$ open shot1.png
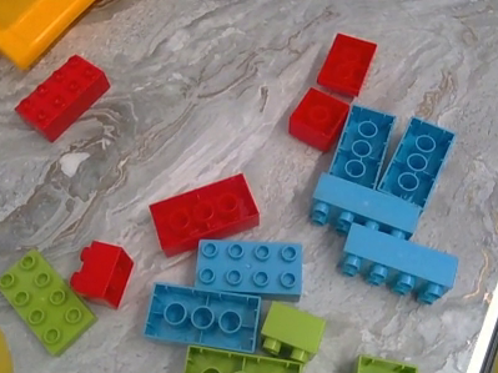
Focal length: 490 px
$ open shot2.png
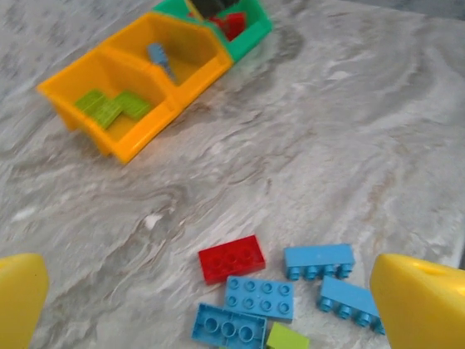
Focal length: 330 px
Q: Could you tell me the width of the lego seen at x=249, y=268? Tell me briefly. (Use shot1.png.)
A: Edge to edge, the lego seen at x=249, y=268 spans 31 millimeters.
